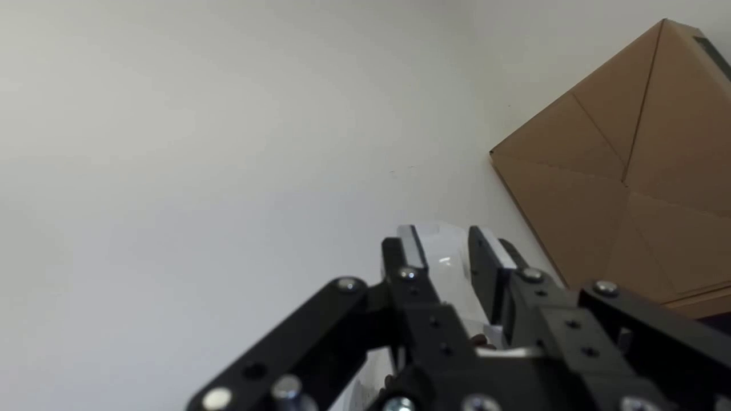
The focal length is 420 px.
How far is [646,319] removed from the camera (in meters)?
0.108

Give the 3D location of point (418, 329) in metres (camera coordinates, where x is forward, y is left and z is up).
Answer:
(0.095, -0.012, -0.028)

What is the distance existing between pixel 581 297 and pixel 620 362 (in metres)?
0.037

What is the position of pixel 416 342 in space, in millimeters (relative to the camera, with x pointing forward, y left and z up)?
(92, -11, -30)

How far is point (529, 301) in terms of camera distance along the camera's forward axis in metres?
0.114

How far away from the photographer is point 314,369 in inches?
3.76

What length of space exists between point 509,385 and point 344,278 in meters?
0.052

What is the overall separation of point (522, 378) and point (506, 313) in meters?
0.045

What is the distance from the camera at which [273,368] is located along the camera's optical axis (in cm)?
8.7

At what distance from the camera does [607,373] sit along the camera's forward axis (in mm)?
82

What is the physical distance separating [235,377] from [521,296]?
0.259ft

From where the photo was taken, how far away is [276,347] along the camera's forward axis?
9.3 cm

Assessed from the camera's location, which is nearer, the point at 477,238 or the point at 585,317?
the point at 585,317

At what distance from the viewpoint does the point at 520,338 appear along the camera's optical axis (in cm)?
11.9

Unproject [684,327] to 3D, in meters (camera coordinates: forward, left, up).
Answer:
(0.105, -0.080, -0.031)

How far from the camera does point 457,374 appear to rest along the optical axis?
79 mm

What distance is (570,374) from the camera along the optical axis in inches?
3.34

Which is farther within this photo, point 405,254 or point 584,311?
point 405,254

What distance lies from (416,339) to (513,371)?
0.022 metres

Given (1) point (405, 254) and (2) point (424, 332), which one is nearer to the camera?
(2) point (424, 332)
